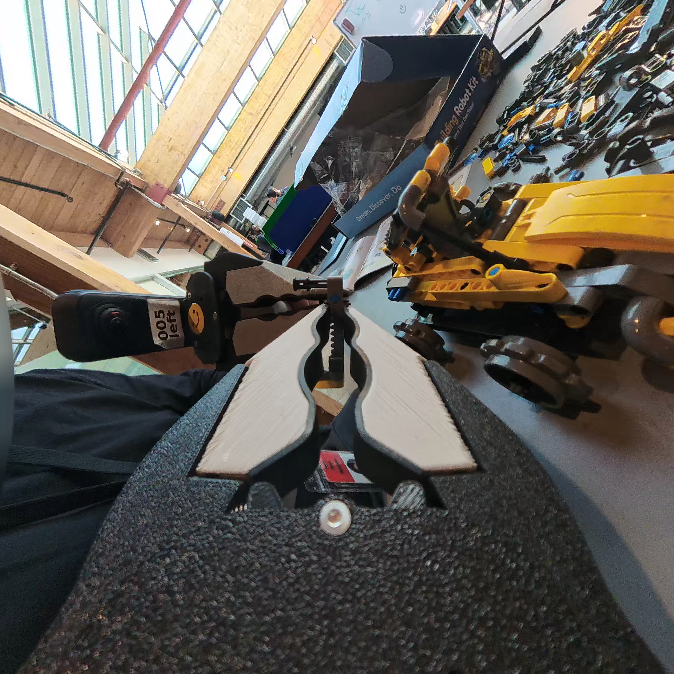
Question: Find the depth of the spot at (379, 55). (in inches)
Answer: 14.0 in

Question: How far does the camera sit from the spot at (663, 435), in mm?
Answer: 91 mm

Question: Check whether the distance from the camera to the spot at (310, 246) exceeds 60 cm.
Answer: Yes

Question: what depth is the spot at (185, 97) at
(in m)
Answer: 4.278 m

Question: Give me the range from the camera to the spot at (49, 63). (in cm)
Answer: 361.9 cm

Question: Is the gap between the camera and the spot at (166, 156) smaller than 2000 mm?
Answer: No

